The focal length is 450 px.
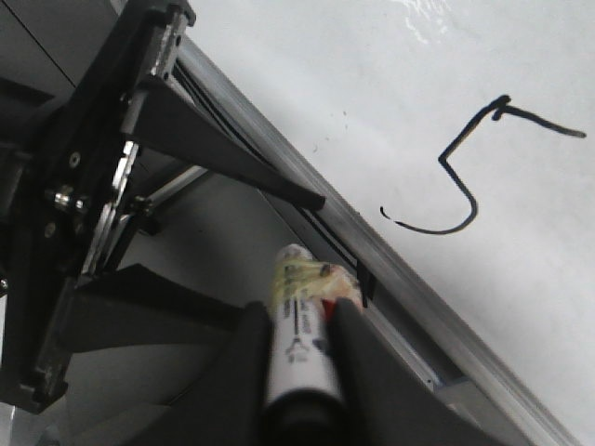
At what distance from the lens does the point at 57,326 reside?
6.32 inches

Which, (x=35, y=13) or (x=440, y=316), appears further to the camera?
(x=35, y=13)

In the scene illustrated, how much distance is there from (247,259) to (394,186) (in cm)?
102.7

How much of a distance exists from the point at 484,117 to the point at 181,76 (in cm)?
25.7

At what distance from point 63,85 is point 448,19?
0.849 meters

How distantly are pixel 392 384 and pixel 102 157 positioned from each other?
0.128m

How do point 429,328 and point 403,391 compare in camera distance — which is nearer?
point 403,391

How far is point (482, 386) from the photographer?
234 mm

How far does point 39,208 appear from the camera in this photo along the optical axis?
0.140m

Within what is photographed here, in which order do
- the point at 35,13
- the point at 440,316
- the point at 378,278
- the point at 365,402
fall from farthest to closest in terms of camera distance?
the point at 35,13 → the point at 378,278 → the point at 440,316 → the point at 365,402

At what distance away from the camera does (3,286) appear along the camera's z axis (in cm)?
15.5

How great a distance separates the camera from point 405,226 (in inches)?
9.94

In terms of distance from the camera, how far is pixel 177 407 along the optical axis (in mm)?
70

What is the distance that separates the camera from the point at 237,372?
8.0cm

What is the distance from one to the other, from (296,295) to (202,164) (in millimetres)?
61

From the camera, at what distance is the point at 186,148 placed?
5.84 inches

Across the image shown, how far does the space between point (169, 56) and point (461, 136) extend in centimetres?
13.9

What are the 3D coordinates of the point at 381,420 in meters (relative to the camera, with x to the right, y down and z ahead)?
(0.011, 0.029, 0.065)

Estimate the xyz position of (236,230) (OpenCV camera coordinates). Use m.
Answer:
(-0.182, 0.050, 1.283)

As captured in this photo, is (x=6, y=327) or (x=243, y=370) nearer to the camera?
(x=243, y=370)

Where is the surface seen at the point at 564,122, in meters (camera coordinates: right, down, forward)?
(0.111, -0.038, 0.193)

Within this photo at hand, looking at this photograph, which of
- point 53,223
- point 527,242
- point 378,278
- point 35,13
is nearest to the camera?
point 53,223

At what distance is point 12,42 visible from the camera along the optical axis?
0.748m
